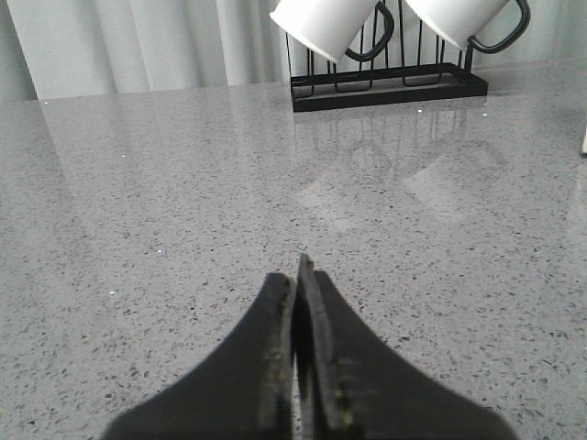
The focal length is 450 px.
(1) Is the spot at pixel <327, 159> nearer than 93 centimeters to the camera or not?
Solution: Yes
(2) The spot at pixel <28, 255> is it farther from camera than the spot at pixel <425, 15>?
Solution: No
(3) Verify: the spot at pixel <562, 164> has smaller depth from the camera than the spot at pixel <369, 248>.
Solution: No
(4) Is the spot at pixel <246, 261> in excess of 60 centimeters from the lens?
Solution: No
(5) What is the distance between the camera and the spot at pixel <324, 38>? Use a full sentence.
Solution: Relative to the camera, the spot at pixel <324, 38> sits at a depth of 46.4 centimeters.
